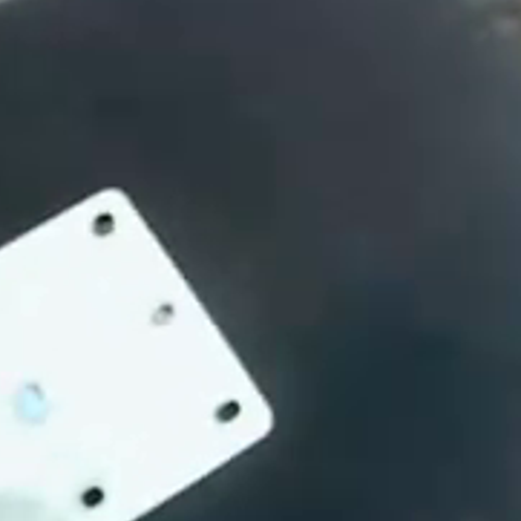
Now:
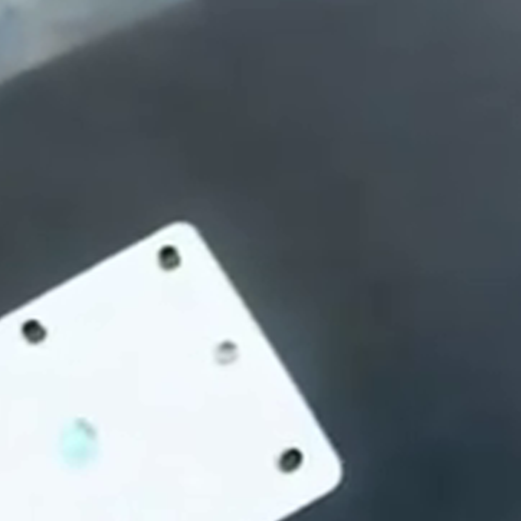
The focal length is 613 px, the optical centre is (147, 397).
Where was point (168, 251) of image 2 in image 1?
[104, 218]
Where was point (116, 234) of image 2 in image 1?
[49, 201]
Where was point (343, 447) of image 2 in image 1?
[273, 398]
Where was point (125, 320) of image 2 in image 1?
[64, 286]
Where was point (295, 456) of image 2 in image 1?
[233, 408]
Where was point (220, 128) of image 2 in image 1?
[143, 97]
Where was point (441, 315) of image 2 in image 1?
[351, 278]
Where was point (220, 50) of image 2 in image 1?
[140, 19]
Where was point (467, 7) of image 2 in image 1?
out of view
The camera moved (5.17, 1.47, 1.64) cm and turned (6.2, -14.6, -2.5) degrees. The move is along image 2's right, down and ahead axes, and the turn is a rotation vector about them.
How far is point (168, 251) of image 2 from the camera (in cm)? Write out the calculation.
Same point in image 1: (104, 218)
Lens distortion: too large to triangulate
Estimated depth ≈ 31.1 cm
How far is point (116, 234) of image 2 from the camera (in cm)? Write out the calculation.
Same point in image 1: (49, 201)
Lens distortion: too large to triangulate
Estimated depth ≈ 33.1 cm
